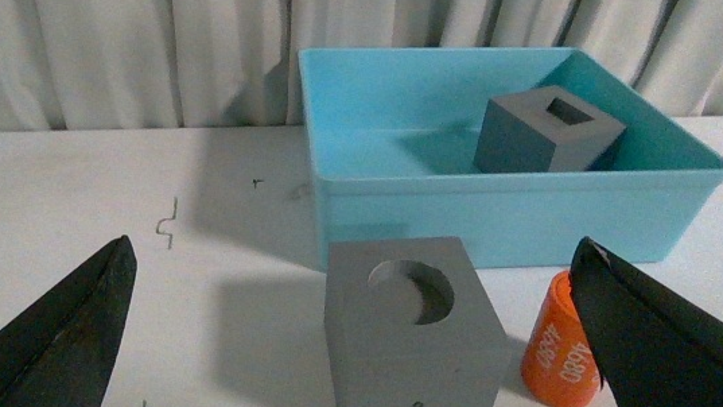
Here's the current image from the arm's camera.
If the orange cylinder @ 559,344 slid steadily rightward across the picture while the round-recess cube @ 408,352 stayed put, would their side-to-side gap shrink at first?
no
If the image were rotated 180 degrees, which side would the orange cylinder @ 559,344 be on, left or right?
left
